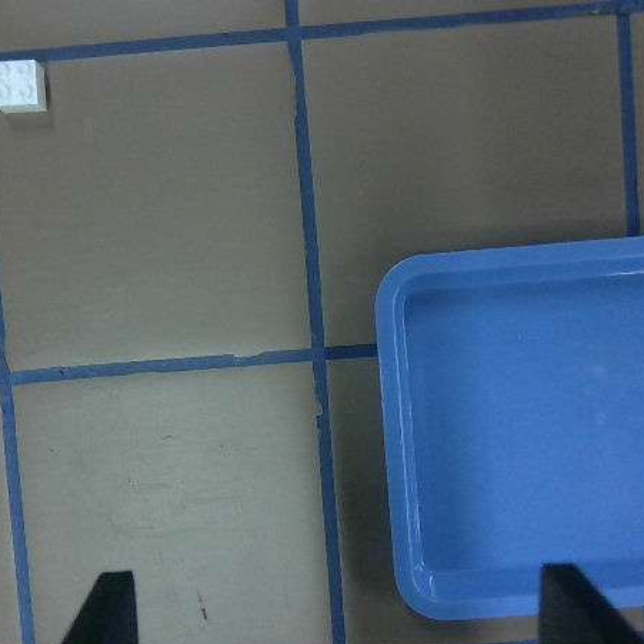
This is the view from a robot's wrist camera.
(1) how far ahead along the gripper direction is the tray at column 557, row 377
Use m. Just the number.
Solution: 0.343
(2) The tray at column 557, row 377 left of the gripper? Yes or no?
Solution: no
